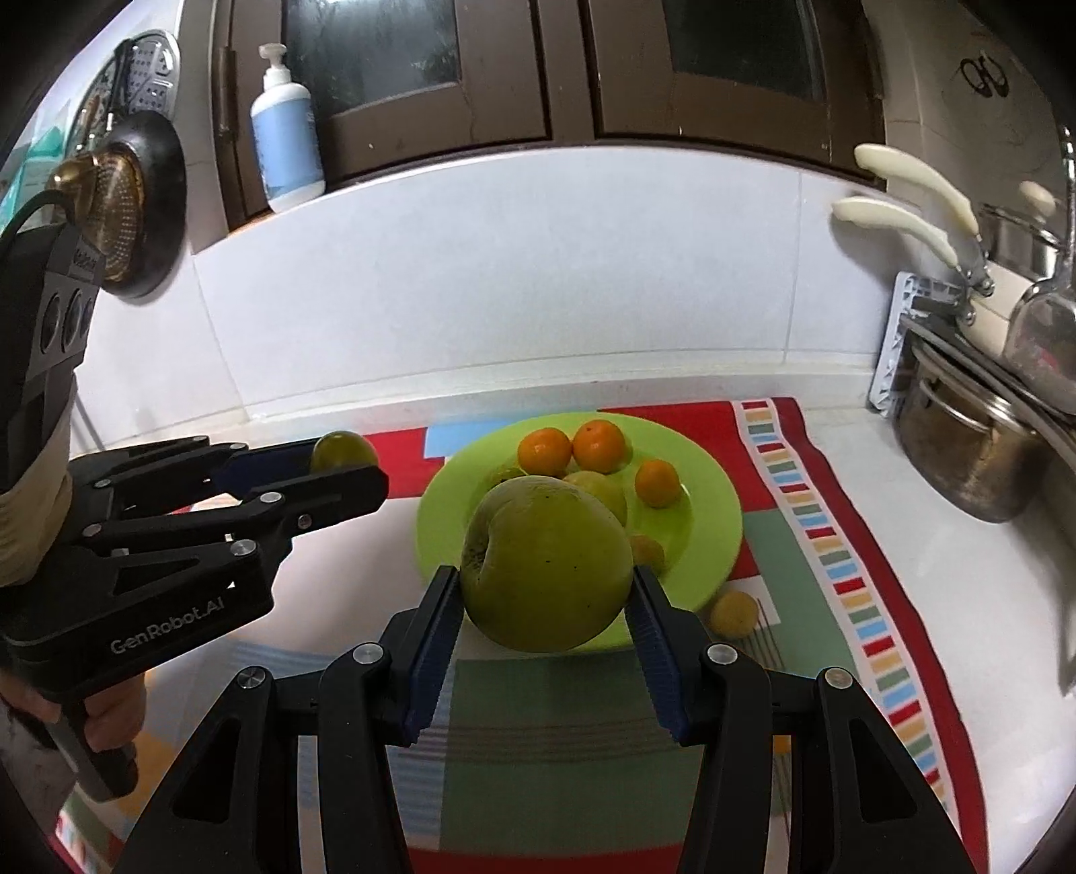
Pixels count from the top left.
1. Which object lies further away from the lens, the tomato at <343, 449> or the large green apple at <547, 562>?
The tomato
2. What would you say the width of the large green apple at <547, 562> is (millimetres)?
~46 mm
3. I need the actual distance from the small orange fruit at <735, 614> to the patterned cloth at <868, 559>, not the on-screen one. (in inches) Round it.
~5 in
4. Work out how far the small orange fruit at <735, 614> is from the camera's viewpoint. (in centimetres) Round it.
~19 cm
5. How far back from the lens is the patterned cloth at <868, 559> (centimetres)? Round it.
~22 cm
